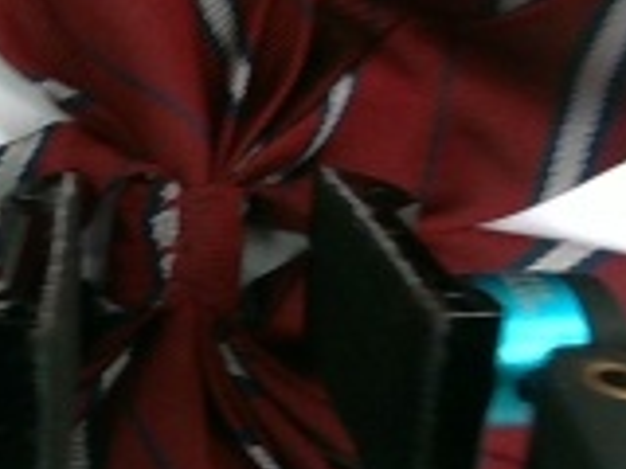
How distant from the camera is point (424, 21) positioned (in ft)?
0.379

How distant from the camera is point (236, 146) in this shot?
10.4 centimetres

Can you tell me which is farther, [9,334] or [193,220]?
[193,220]

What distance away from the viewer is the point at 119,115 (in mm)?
98

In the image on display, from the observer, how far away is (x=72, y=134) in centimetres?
9.8

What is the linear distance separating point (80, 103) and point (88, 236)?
0.022 metres

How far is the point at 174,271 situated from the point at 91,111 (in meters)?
0.022

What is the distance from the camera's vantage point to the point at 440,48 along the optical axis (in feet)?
0.389

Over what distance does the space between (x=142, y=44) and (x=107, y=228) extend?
0.023 m

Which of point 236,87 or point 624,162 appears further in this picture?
point 624,162

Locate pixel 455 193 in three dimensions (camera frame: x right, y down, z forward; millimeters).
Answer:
(18, -6, 123)

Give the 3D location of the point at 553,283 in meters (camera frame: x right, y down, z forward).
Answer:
(0.020, 0.004, 0.082)

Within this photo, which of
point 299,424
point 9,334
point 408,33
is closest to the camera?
point 9,334

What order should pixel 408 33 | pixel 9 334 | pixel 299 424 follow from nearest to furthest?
pixel 9 334
pixel 299 424
pixel 408 33

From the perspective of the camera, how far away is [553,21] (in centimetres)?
10.8

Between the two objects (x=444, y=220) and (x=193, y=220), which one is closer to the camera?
(x=193, y=220)

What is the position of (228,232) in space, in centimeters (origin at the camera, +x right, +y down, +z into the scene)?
(-1.0, 0.0, 10.1)

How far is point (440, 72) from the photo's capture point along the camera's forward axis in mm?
120

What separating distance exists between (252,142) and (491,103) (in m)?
0.034

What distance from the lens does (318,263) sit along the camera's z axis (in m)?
0.095

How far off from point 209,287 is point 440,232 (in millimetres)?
35

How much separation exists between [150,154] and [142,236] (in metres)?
0.012

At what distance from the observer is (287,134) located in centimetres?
10.6
